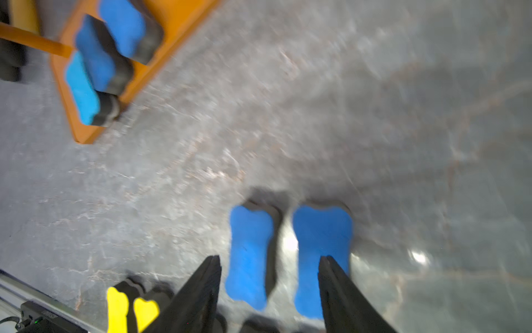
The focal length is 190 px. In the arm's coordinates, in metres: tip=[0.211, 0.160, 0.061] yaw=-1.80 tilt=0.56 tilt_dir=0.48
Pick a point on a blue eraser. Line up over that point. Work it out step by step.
Blue eraser: at (253, 220)
Going straight down, the gripper lands at: (294, 228)
Gap right in the picture ≈ -0.025 m
Gap up in the picture ≈ 0.010 m
Picture right, in the arm's axes = (cos(yaw), sin(yaw)) = (cos(-1.80), sin(-1.80)) = (-0.227, -0.974)
Picture up, in the arm's axes = (-sin(yaw), cos(yaw)) = (0.974, -0.227)
Move = gap right × picture right + gap up × picture up = -0.025 × (-0.227, -0.974) + 0.010 × (0.974, -0.227) = (0.015, 0.022) m
Target = tip + move = (0.211, 0.160) + (0.015, 0.022) = (0.226, 0.182) m
Length of the move = √(0.015² + 0.022²) = 0.027 m
Lined up to begin with (within 0.02 m)? 0.027 ≥ 0.02, so no
